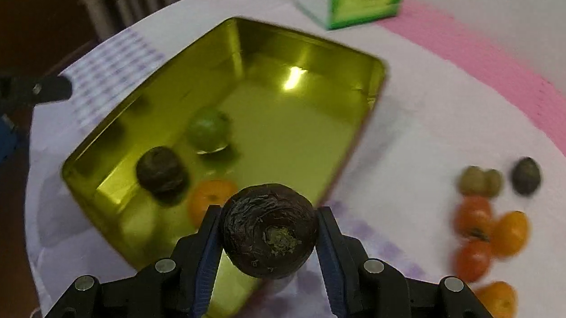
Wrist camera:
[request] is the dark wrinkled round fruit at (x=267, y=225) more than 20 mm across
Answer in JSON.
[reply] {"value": true}
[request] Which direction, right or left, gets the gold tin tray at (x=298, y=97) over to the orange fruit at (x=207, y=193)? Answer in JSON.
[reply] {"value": "left"}
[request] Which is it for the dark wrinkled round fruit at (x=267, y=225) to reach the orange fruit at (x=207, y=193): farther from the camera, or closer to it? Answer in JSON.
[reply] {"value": "farther"}
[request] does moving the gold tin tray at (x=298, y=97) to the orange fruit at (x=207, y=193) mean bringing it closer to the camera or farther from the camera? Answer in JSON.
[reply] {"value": "closer"}
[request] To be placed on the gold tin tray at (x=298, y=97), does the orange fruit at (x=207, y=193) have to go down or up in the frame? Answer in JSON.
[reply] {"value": "up"}
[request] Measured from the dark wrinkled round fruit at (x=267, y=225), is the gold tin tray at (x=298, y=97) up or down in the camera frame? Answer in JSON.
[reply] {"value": "up"}
